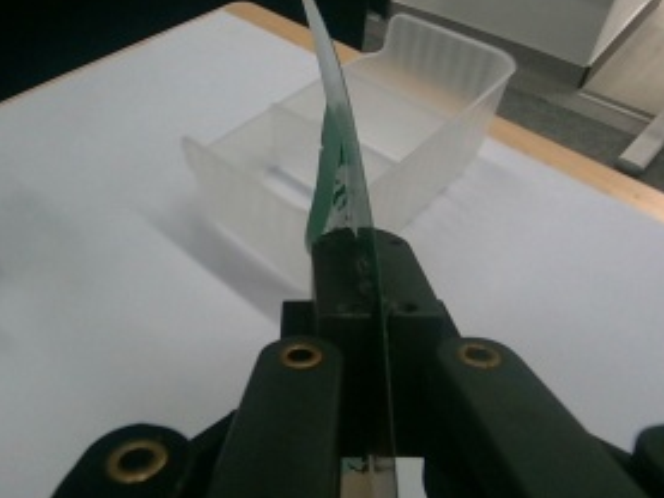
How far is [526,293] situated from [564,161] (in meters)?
0.180

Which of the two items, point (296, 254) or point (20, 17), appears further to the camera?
point (20, 17)

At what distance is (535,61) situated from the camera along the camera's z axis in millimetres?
1730

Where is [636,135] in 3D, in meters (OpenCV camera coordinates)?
(0.890, -0.334, 1.550)

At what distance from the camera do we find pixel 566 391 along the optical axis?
32.4 cm

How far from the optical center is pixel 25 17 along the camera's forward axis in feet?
3.933

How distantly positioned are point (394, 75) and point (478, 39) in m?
1.527

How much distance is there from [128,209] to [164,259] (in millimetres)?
65

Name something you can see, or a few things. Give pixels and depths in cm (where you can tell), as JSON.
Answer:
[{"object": "container", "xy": [379, 135], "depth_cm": 48.1}, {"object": "packet", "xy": [336, 159]}]

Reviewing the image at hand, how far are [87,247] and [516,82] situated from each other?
163.7 centimetres

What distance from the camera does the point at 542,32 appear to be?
1.667m

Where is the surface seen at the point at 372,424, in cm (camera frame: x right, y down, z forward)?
(0.6, 2.8, 8.3)

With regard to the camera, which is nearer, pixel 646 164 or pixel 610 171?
pixel 610 171

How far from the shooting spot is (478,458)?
0.059m

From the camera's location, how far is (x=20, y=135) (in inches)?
18.58

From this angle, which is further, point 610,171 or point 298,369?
point 610,171

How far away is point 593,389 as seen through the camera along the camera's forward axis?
1.069 feet

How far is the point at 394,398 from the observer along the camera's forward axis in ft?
0.265
